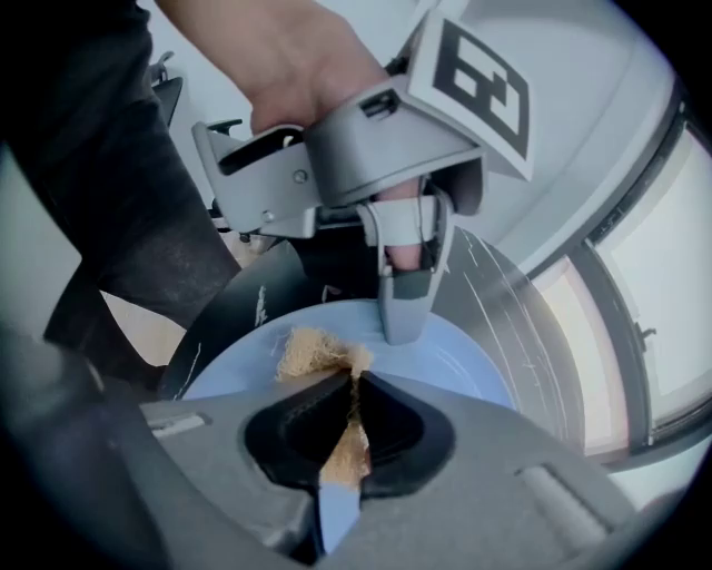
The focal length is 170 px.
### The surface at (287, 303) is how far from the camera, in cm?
The camera is separated from the surface at (287, 303) by 13.6cm.

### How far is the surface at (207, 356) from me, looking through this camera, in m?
The camera sees the surface at (207, 356) at a depth of 0.093m.

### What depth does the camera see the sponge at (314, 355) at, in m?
Looking through the camera, the sponge at (314, 355) is about 0.098m away.

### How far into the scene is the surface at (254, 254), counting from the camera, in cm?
Measured from the camera, the surface at (254, 254) is 103.0cm away.

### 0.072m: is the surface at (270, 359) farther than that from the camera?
yes

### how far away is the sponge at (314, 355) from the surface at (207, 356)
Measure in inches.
A string stretched from the surface at (207, 356) to the sponge at (314, 355) would measure 3.3in.

